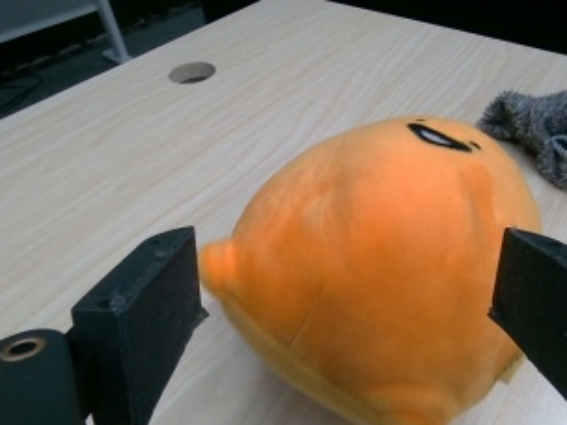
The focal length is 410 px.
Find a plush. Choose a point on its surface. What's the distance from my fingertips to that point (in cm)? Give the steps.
Where the fingertips would meet: at (345, 250), depth ≈ 11.4 cm
Plush: at (383, 280), depth ≈ 11.9 cm
Forward = object depth - fingertip depth = 11.9 - 11.4 = 0.5 cm
Right of the fingertips ≈ 1.1 cm
Down from the fingertips ≈ 0.9 cm
Distance = sqrt(forward^2 + right^2 + down^2) = sqrt(0.5^2 + 1.1^2 + 0.9^2) = 1.5 cm
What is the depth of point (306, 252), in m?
0.134
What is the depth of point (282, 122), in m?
0.360
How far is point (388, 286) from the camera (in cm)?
12.0
